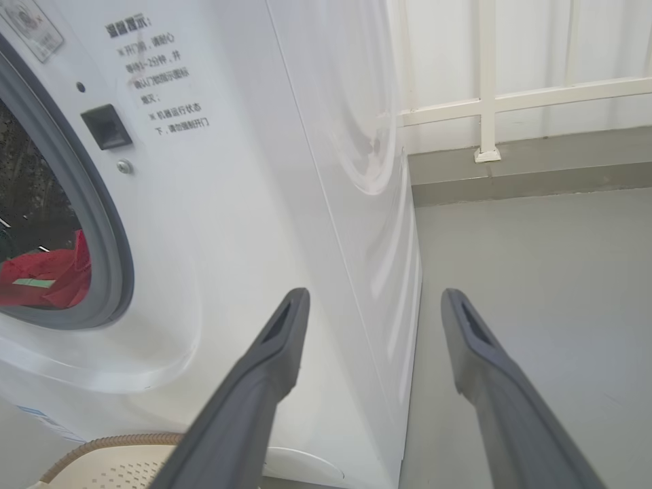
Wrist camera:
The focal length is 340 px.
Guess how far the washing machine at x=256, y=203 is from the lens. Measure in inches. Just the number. 6.3
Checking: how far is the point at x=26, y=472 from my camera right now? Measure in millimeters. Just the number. 546
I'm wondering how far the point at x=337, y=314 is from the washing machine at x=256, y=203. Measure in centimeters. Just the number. 9.4
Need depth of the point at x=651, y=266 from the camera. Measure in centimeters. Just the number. 51.4
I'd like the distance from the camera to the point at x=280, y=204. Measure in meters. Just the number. 0.162
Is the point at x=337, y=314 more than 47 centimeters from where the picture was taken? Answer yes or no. no
